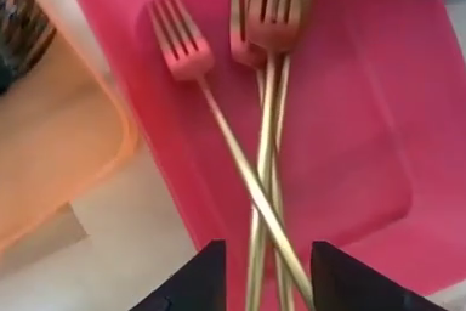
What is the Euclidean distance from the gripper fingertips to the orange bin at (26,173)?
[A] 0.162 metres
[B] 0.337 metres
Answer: [A] 0.162 metres
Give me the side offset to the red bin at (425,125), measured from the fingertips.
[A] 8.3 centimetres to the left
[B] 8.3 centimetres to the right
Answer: [B] 8.3 centimetres to the right
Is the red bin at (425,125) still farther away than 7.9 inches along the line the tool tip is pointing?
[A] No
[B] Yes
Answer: [A] No
